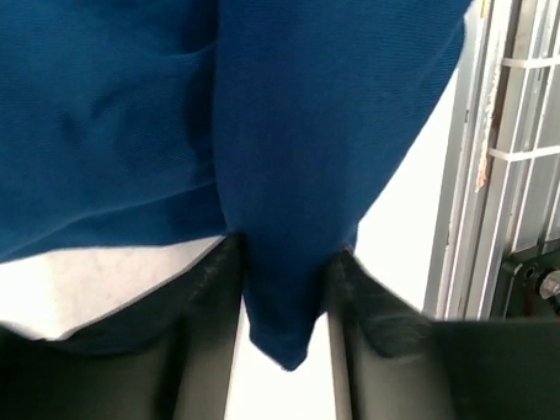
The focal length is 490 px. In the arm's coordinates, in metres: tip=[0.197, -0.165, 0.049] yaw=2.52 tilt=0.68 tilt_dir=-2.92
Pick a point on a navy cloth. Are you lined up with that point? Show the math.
Navy cloth: at (136, 83)
Spot straight below the gripper: (283, 247)
Offset right in the picture ≈ -0.035 m
Offset up in the picture ≈ 0.050 m
Picture right, in the arm's axes = (cos(yaw), sin(yaw)) = (cos(2.52), sin(2.52)) = (-0.813, 0.582)
Picture up, in the arm's axes = (-sin(yaw), cos(yaw)) = (-0.582, -0.813)
Move = offset right × picture right + offset up × picture up = -0.035 × (-0.813, 0.582) + 0.050 × (-0.582, -0.813) = (-0.001, -0.061) m
Target = tip + move = (0.197, -0.165) + (-0.001, -0.061) = (0.196, -0.226) m
Distance to move = √((-0.001)² + (-0.061)²) = 0.061 m
Lined up (within 0.02 m)? 0.061 ≥ 0.02, so no
